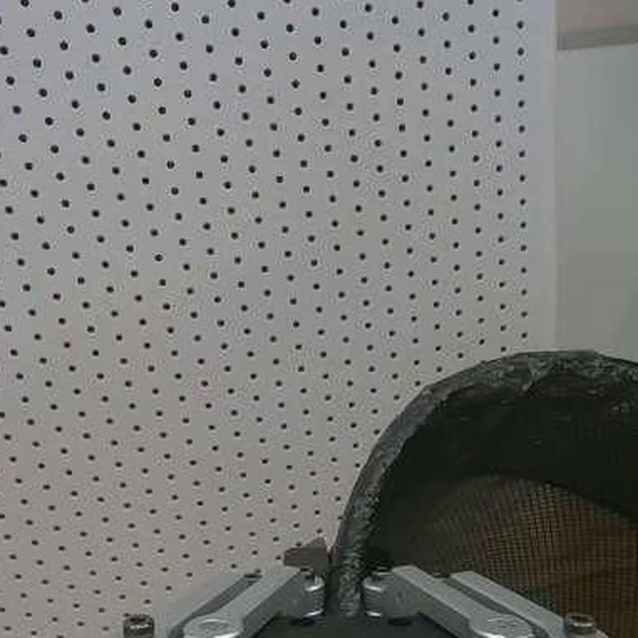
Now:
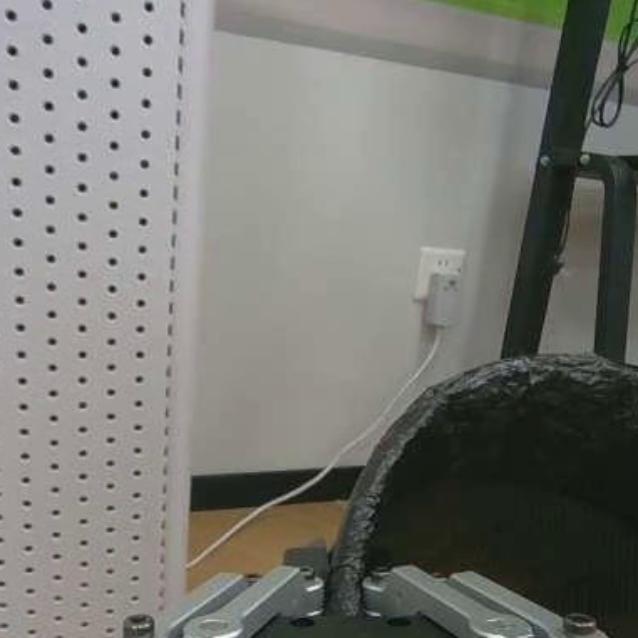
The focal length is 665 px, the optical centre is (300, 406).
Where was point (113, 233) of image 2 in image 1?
[496, 262]
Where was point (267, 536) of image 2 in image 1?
hidden
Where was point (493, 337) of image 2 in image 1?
out of view
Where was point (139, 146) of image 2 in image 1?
[516, 188]
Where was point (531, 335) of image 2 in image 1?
out of view
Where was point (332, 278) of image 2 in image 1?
[574, 265]
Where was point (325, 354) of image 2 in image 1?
[575, 338]
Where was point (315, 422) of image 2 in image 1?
hidden
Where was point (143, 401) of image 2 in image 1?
hidden
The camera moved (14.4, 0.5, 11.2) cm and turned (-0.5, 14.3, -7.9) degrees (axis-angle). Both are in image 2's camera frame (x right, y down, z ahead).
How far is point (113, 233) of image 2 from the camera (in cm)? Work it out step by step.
In image 1: (496, 262)
Lens distortion: small
With the camera's turn undone = (496, 262) rotated by (0.5, -14.3, 7.9) degrees = (343, 278)
Parallax in x = 343 − 113 = 230 px
Pixels from centre = 343 − 300 = 43 px
Depth = (focal length × move right − pixels from centre × move ahead) ÷ parallax = (665 × 14.4 − 43 × 11.2) ÷ 230 = (9576 − 481.6) ÷ 230 = 9094.4 ÷ 230 = 39.5 cm
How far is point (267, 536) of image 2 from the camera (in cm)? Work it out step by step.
In image 1: hidden, so can't triangulate
Estimated depth ≈ 101.9 cm
